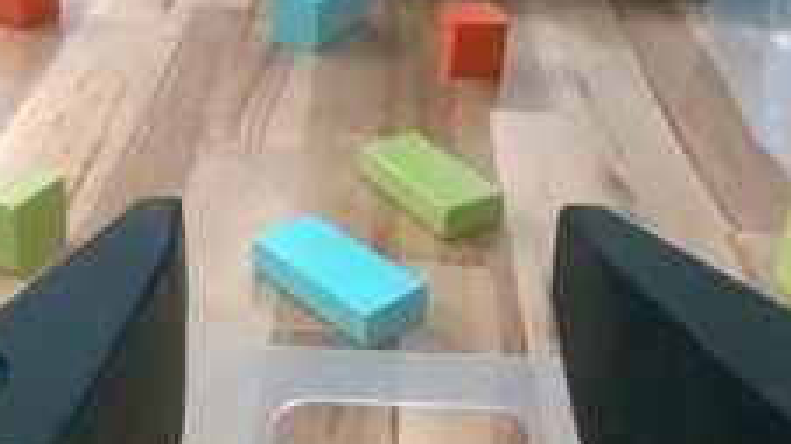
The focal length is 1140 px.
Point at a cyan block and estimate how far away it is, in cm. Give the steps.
Location: (320, 267)
Edges: (263, 235), (413, 325)
Size in pixels = √((413 − 263)² + (325 − 235)²) = 175 px
Actual size ≈ 6.4 cm
Depth = focal length × actual size / size in pixels = 1140 × 6.4 / 175 = 41.7 cm
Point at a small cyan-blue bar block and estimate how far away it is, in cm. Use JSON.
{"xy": [320, 5], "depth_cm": 61.4}
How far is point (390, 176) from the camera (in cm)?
47.6
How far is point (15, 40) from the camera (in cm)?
61.5
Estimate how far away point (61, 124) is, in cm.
52.5
